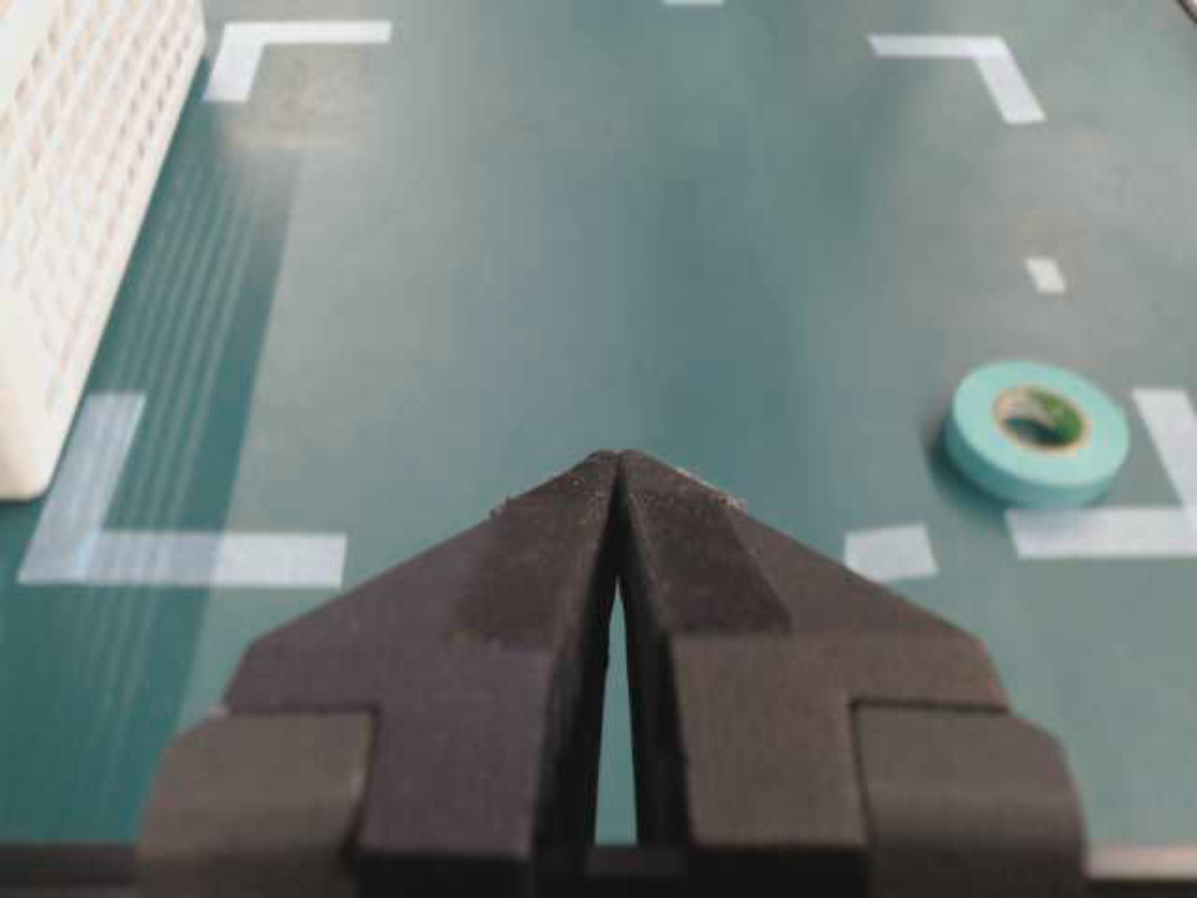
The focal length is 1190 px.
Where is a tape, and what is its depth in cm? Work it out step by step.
Pixel: (1033, 431)
Endpoints: (951, 415), (1125, 458)
Apparent size = sqrt((1125 - 951)^2 + (458 - 415)^2) = 179 px
True size: about 5.1 cm
Depth = focal length * true size / apparent size = 1190 * 5.1 / 179 = 33.9 cm
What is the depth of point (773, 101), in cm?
49.3
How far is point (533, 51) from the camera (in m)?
0.511
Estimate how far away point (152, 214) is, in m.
0.424
